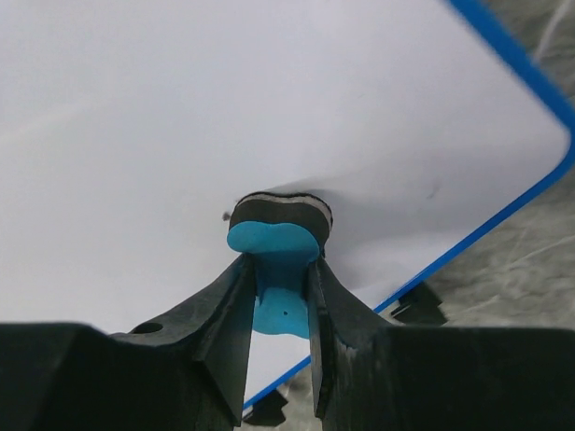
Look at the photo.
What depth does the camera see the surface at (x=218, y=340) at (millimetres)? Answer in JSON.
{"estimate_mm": 78}

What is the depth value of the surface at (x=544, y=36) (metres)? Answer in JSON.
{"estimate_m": 0.148}

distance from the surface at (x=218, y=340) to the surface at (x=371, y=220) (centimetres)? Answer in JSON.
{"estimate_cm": 9.4}

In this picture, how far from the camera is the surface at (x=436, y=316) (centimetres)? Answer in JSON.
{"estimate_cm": 19.2}

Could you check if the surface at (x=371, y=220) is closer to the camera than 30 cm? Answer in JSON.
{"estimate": true}

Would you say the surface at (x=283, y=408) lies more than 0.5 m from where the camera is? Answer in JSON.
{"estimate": false}

